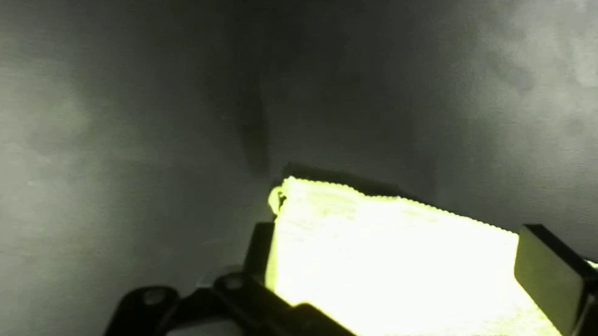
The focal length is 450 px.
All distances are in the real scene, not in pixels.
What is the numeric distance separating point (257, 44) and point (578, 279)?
12.9 cm

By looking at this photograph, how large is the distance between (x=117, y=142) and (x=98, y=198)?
0.03 m

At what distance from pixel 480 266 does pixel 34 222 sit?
0.20 m

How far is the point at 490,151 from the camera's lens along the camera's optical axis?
18.4 centimetres

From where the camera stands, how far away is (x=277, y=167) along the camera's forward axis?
0.606ft

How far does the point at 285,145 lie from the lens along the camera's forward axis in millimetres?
181

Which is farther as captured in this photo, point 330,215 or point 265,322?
point 330,215

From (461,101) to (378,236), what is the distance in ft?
0.22

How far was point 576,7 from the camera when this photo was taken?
16.4cm

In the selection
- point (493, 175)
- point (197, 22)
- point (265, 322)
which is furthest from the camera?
point (493, 175)

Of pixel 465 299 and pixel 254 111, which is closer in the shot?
pixel 254 111

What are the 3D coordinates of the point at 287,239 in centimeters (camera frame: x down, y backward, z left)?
(3.1, -19.5, 0.5)

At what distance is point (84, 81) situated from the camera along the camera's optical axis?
17.2 centimetres

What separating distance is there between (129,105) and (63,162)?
0.04 meters

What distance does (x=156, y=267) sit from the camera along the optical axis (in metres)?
0.20

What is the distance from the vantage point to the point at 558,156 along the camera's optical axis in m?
0.18

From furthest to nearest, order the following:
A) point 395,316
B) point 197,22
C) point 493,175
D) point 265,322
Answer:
point 395,316
point 493,175
point 197,22
point 265,322

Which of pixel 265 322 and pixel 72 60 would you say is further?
pixel 72 60

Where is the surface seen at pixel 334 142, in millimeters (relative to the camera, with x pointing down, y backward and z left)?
(-10, -181, -14)

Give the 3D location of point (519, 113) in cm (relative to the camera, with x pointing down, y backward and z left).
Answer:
(-2.2, -17.8, -8.9)

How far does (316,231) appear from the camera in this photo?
193mm

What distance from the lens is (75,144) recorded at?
180mm

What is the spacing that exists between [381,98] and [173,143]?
8.4 centimetres
